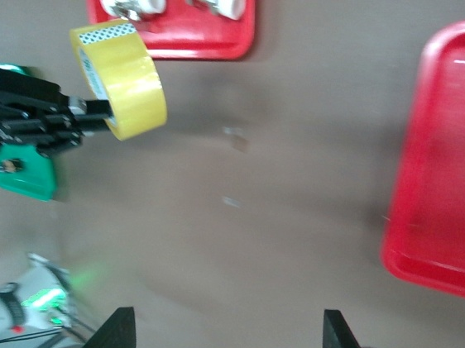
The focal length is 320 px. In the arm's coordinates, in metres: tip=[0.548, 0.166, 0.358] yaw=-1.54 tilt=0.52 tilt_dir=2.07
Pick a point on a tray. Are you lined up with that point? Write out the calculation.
Tray: at (451, 237)
Going straight down, the gripper lands at: (357, 165)
Offset right in the image ≈ 0.135 m
Offset up in the image ≈ -0.086 m
Image right, in the arm's axes = (cos(yaw), sin(yaw)) = (cos(-1.54), sin(-1.54)) = (0.031, -1.000)
Image up, in the arm's axes = (-sin(yaw), cos(yaw)) = (1.000, 0.031)
Move = offset right × image right + offset up × image up = 0.135 × (0.031, -1.000) + (-0.086) × (1.000, 0.031) = (-0.082, -0.138) m
Target = tip + move = (0.548, 0.166) + (-0.082, -0.138) = (0.466, 0.028) m
Distance to move = √((-0.082)² + (-0.138)²) = 0.161 m
Lined up (within 0.02 m)? 0.161 ≥ 0.02, so no
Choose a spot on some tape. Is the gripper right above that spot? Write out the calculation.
Tape: at (117, 68)
Going straight down, the gripper lands at: (357, 165)
Offset right in the image ≈ -0.242 m
Offset up in the image ≈ 0.132 m
Image right, in the arm's axes = (cos(yaw), sin(yaw)) = (cos(-1.54), sin(-1.54)) = (0.031, -1.000)
Image up, in the arm's axes = (-sin(yaw), cos(yaw)) = (1.000, 0.031)
Move = offset right × image right + offset up × image up = -0.242 × (0.031, -1.000) + 0.132 × (1.000, 0.031) = (0.124, 0.246) m
Target = tip + move = (0.548, 0.166) + (0.124, 0.246) = (0.672, 0.412) m
Distance to move = √(0.124² + 0.246²) = 0.275 m
Lined up (within 0.02 m)? 0.275 ≥ 0.02, so no
